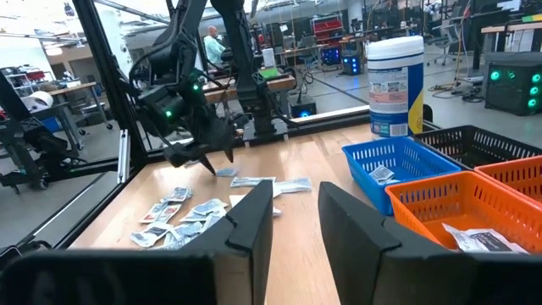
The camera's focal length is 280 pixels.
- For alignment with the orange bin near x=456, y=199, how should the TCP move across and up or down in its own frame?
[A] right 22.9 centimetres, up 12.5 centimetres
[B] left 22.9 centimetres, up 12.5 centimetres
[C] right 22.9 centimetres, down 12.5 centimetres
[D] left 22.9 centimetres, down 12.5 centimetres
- [C]
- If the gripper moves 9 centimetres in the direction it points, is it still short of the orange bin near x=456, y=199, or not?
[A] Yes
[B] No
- [A]
